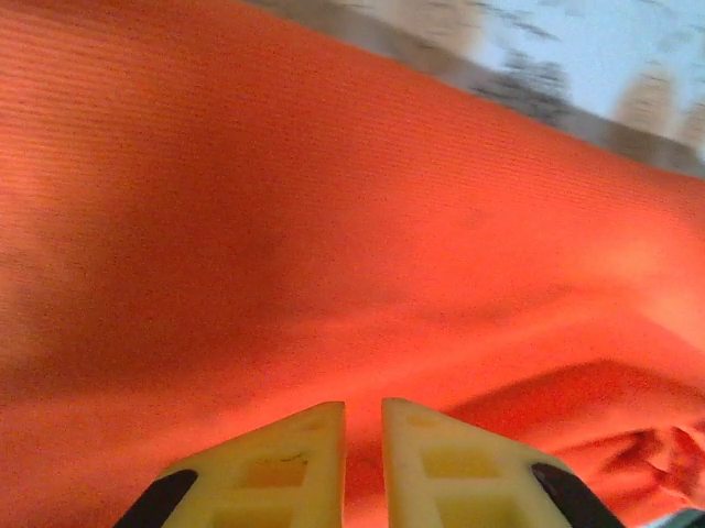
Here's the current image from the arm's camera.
In order to align with the orange cloth @ column 260, row 222, should the arm translate left or right? -> For the orange cloth @ column 260, row 222, it's left.
wrist view, how much up or down to line the jaws with the orange cloth @ column 260, row 222, in cm? -> 4.0 centimetres up in the wrist view.
how far do I still have to push forward to be even with the orange cloth @ column 260, row 222
Use cm. -> That'd be 1.6 centimetres.
